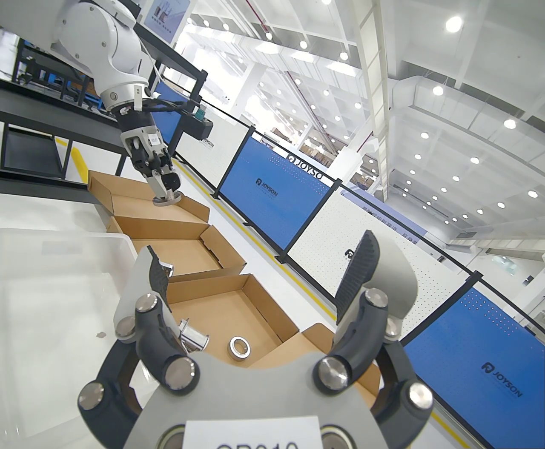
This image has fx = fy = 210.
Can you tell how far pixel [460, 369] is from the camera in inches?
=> 25.9
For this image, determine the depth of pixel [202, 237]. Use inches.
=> 28.1
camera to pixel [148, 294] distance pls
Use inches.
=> 3.3
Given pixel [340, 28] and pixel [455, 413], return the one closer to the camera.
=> pixel [455, 413]
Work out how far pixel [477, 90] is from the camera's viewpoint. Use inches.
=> 94.6
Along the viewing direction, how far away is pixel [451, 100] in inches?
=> 107.0
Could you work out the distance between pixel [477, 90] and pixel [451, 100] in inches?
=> 13.3
